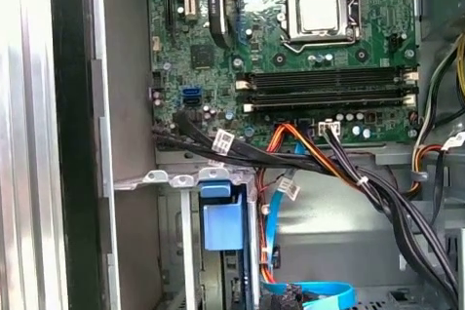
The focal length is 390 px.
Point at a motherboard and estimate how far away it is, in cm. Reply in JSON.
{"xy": [282, 19], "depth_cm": 35.0}
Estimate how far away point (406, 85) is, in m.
0.346
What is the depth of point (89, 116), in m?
0.205
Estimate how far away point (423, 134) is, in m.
0.339
